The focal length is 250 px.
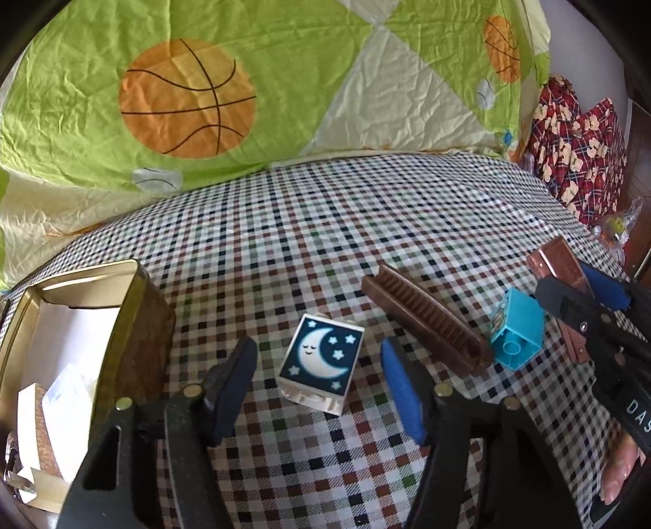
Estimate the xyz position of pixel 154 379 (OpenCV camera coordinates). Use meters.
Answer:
(-0.096, 0.060, 0.114)

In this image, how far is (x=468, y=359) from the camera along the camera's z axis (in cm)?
11.4

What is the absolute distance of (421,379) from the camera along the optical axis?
3.16 inches

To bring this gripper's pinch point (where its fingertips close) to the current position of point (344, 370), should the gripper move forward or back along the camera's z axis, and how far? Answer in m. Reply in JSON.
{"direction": "back", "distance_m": 0.030}

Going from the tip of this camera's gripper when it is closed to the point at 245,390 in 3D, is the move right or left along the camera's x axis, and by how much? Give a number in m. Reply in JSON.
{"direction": "left", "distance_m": 0.030}

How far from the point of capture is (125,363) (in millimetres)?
91

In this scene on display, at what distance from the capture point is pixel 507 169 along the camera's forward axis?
0.32 meters

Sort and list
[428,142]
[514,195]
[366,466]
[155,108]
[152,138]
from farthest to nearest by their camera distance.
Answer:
[428,142] > [514,195] > [152,138] > [155,108] > [366,466]

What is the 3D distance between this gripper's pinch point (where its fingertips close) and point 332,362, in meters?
0.03

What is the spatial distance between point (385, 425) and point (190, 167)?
0.32m

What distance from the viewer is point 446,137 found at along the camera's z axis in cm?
33.2

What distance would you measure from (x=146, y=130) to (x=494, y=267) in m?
0.38

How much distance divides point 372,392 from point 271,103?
291mm

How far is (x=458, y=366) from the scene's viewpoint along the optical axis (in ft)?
0.39

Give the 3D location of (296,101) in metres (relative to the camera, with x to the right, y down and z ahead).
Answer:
(-0.026, -0.206, 0.235)

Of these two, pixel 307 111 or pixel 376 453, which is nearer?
pixel 376 453

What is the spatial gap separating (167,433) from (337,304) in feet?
0.42

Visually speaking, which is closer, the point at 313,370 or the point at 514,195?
the point at 313,370

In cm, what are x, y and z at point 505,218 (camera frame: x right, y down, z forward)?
(22.8, -7.3, 23.4)

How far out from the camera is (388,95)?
0.26m

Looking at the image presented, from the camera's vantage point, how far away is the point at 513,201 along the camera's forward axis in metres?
0.27

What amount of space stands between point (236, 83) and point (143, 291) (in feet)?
0.75

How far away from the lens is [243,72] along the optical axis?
0.619ft

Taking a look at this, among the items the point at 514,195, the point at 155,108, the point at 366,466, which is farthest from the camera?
the point at 514,195

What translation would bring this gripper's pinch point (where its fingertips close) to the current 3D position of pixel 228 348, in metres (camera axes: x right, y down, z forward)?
(-0.055, 0.008, 0.011)

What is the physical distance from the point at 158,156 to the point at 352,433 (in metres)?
0.32
